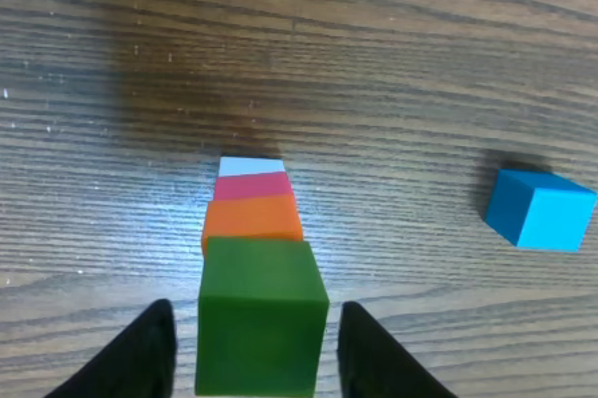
(1) how much further forward from the gripper tips to the orange cube near (251,217)
(in cm) Leave out the unit.
Solution: 2.7
(2) how much do i slide the jaws over and up or down so they're lined up on the orange cube near (251,217)
(in cm)
Solution: 0.3 left, 1.2 up
(3) How far must I push the gripper forward so the fingertips line up with the lone blue cube near (541,207) (cm)? Leave out the unit.
Solution: 7.4
(4) how far is the hand from the green cube near (260,319) at the finger tips
(in cm) Leave out the unit.
Solution: 1.7
